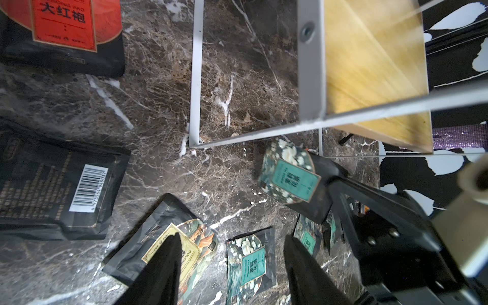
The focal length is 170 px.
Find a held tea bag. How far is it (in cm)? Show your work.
Position in the image: (288, 172)
Edges: (286, 205), (310, 153)
Size in pixels = √((310 − 286)² + (205 − 153)²) = 57 px
Actual size ≈ 6.9 cm
Distance from the camera = focal length × actual size ÷ size in pixels = 170 × 6.9 ÷ 57 = 20.6 cm
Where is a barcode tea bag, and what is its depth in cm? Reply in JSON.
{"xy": [57, 185], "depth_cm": 13.2}
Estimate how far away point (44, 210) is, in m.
0.127
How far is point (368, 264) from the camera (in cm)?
15.6
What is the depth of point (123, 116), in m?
0.164
